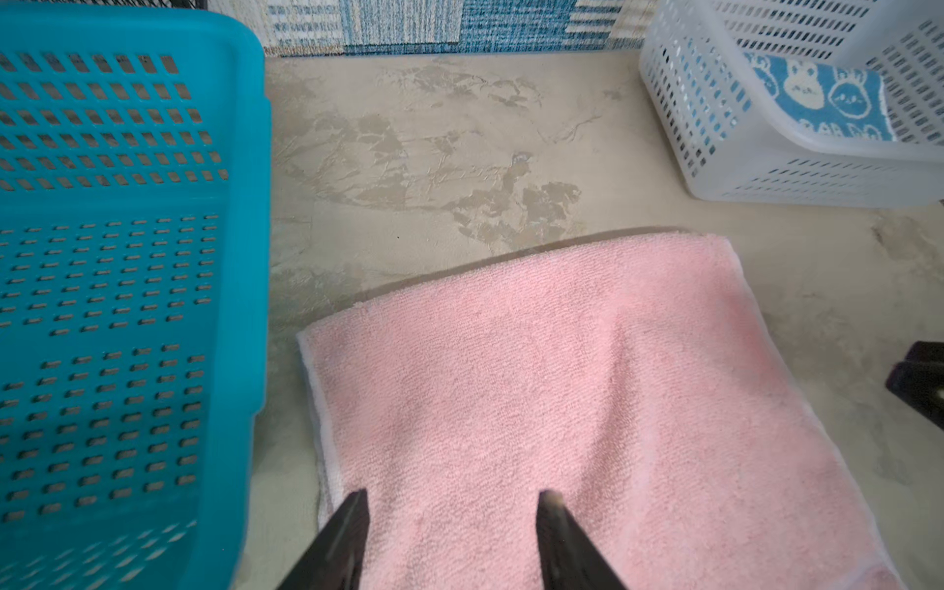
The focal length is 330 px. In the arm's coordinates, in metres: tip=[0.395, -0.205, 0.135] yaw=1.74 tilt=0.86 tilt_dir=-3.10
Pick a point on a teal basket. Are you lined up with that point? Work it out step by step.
Teal basket: pixel (135, 138)
Going straight down, the gripper lands at: (423, 450)
Error right in the picture ≈ -0.189 m
Error up in the picture ≈ 0.173 m
Picture right, in the arm's axes = (cos(yaw), sin(yaw)) = (cos(1.74), sin(1.74)) = (-0.168, 0.986)
Picture up, in the arm's axes = (-sin(yaw), cos(yaw)) = (-0.986, -0.168)
Move = error right × picture right + error up × picture up = -0.189 × (-0.168, 0.986) + 0.173 × (-0.986, -0.168) = (-0.139, -0.215) m
Goal = tip + move = (0.395, -0.205) + (-0.139, -0.215) = (0.256, -0.420) m
Distance to move = √((-0.139)² + (-0.215)²) = 0.256 m
Lined up (within 0.02 m)? 0.256 ≥ 0.02, so no
